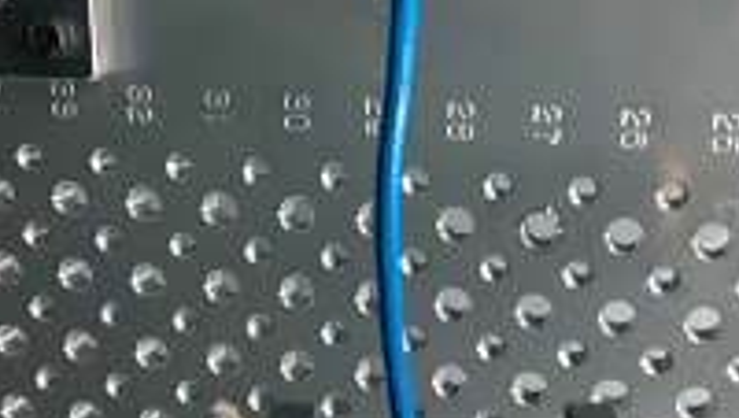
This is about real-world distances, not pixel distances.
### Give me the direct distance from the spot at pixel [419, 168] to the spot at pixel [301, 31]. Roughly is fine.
4 cm.

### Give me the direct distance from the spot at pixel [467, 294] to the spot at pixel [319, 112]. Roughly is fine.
6 cm.

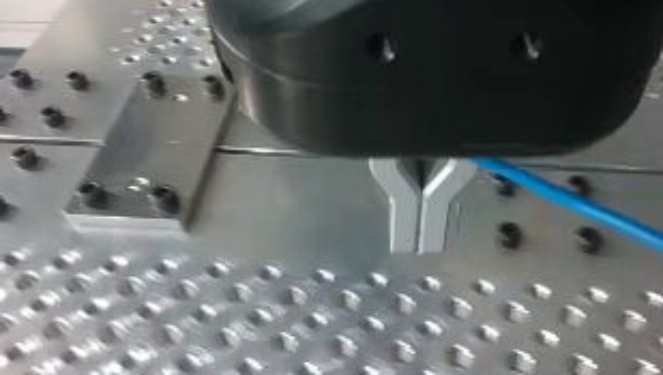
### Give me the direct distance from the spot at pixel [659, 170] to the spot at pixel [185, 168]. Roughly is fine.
21 cm.

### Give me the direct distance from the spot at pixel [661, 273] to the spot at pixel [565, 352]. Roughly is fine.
5 cm.

